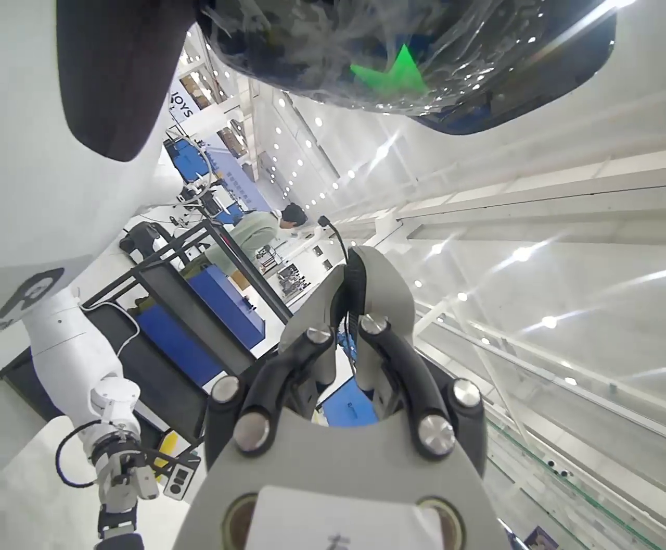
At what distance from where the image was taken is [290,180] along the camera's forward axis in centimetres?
776.2

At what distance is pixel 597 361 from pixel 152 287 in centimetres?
582.1

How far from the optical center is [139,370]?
3.328 feet

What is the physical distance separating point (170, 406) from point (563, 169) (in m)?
4.324

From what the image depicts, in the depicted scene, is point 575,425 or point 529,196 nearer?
point 529,196

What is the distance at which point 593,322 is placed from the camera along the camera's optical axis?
340.4cm

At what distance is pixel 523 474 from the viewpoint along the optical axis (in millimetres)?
4456

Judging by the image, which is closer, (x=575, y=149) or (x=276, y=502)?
(x=276, y=502)

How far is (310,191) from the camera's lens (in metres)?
7.760

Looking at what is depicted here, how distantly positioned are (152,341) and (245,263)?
62.5 cm

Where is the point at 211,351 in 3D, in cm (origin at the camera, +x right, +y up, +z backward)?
(-52.8, -38.8, -101.2)

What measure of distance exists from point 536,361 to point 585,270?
2.339m

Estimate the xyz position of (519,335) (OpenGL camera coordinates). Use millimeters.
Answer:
(3678, -1534, -4819)

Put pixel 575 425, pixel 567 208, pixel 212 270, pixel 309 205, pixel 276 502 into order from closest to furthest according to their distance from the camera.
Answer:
pixel 276 502, pixel 212 270, pixel 567 208, pixel 575 425, pixel 309 205

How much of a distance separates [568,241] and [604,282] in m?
0.693

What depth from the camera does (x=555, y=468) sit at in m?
4.310

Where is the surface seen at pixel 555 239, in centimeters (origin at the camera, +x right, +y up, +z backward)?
(305.0, 27.2, -330.2)

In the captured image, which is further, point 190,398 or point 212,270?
point 212,270

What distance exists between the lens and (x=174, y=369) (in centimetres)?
120.2

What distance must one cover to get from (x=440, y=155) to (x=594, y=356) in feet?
13.536

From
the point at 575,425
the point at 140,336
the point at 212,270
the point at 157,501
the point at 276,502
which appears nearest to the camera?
the point at 276,502

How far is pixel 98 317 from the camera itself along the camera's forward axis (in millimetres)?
1011

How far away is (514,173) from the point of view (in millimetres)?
3439
